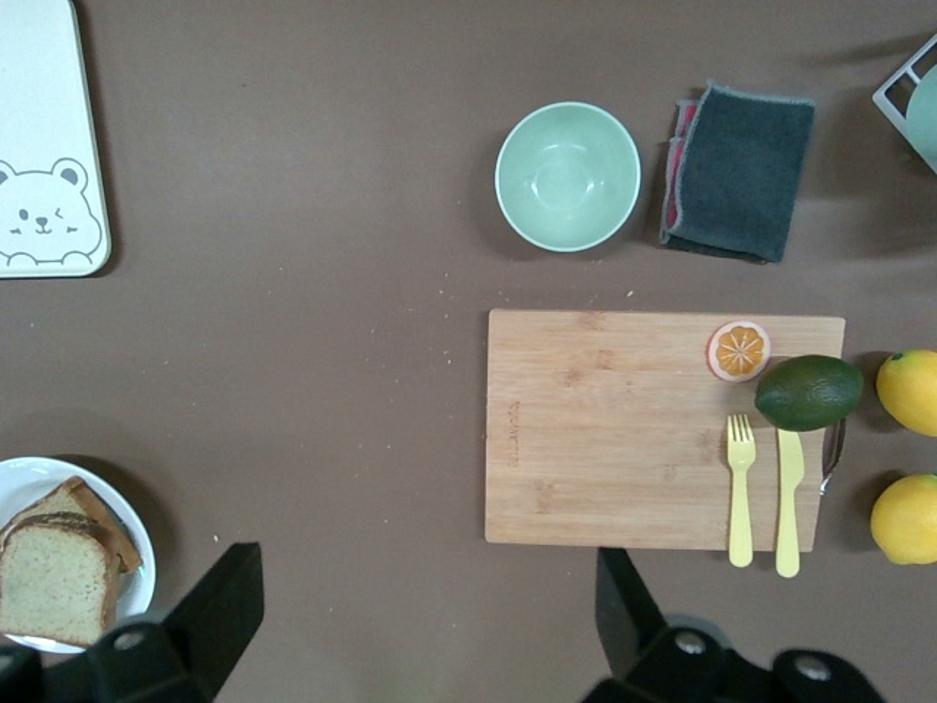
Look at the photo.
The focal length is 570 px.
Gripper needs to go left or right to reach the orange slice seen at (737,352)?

right

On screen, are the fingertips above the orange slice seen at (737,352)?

no

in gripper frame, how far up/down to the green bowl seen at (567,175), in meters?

up 0.179 meters

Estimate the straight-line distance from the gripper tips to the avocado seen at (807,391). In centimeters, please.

about 42.8 centimeters

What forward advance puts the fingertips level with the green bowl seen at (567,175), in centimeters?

about 36.4 centimeters

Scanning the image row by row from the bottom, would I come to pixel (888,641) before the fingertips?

yes

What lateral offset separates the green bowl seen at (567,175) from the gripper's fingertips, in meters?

right 0.099 meters

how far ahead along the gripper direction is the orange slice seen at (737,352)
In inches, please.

about 14.2 inches

